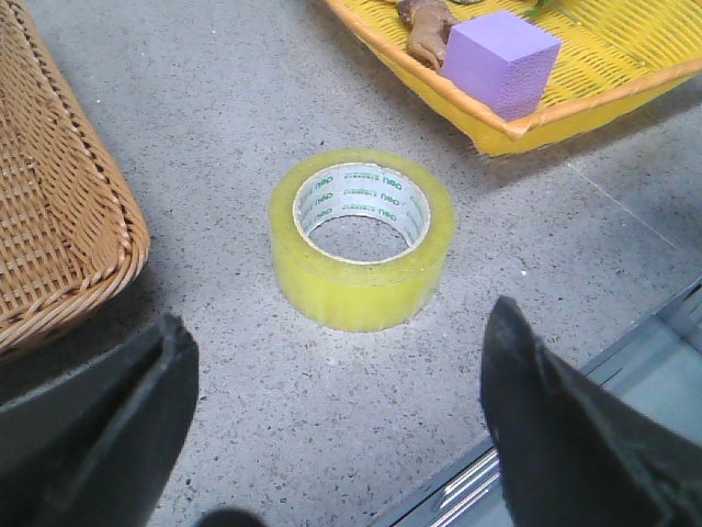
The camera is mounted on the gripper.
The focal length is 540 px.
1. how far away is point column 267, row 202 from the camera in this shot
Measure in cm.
38.5 centimeters.
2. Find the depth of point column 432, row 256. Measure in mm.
300 millimeters.
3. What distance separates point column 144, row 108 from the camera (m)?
0.444 meters.
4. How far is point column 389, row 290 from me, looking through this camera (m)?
0.289 meters.
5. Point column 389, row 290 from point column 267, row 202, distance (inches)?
5.4 inches.
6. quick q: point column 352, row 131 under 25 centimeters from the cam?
No.
